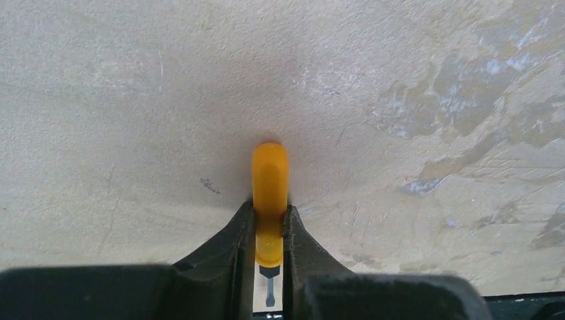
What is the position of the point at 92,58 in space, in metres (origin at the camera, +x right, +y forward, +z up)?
(-0.065, 0.095, 0.035)

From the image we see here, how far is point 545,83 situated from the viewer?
122 millimetres

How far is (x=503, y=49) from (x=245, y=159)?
0.113 metres

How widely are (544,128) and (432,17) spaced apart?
0.091 metres

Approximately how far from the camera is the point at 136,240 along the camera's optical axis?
156mm

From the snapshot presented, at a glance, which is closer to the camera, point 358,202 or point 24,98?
point 24,98

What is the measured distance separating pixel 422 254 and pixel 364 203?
0.266ft

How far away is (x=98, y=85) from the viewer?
10.1 cm

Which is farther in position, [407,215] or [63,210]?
[407,215]

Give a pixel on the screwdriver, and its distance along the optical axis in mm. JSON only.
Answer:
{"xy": [270, 173], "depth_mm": 119}

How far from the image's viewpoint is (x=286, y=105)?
0.376 feet

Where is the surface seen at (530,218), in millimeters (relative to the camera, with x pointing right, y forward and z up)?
(162, 188, -37)

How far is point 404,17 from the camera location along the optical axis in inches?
3.86

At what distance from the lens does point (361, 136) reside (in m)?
0.129

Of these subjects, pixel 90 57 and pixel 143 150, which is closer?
pixel 90 57

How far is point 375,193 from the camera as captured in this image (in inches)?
6.07

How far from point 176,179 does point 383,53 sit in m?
0.103

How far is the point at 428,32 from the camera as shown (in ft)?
0.336
